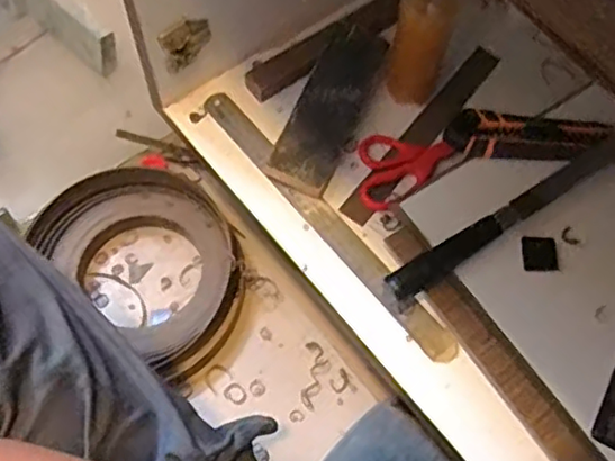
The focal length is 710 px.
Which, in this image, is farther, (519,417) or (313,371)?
(313,371)

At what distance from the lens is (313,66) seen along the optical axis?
707mm

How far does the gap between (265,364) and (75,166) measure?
1.121 ft

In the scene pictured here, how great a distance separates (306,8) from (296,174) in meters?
0.193

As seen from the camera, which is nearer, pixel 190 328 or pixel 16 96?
pixel 190 328

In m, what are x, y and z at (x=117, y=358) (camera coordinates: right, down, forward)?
(-0.137, 0.092, 0.518)

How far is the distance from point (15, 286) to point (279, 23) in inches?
15.51

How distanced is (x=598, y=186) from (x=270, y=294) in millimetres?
354

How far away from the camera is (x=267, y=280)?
0.782m

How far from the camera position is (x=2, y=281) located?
470 mm

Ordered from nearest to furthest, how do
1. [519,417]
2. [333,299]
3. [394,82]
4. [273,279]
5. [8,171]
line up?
[519,417]
[333,299]
[394,82]
[273,279]
[8,171]

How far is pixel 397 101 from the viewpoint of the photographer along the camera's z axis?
702 mm

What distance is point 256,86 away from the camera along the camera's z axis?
0.724 metres

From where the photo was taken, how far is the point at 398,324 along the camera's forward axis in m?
0.620

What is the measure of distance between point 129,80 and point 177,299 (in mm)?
337

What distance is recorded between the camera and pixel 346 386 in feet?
2.426

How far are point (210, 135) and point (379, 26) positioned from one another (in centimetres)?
21.0

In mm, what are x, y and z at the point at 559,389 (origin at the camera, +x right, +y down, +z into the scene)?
(201, 127, 560)

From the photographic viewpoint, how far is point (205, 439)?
0.548 metres

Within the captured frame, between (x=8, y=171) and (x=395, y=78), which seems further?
(x=8, y=171)

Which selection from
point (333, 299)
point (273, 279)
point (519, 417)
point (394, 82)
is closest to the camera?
point (519, 417)

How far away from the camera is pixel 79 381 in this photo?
47.8 centimetres

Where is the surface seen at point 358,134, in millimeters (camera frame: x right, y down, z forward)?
(49, -93, 688)
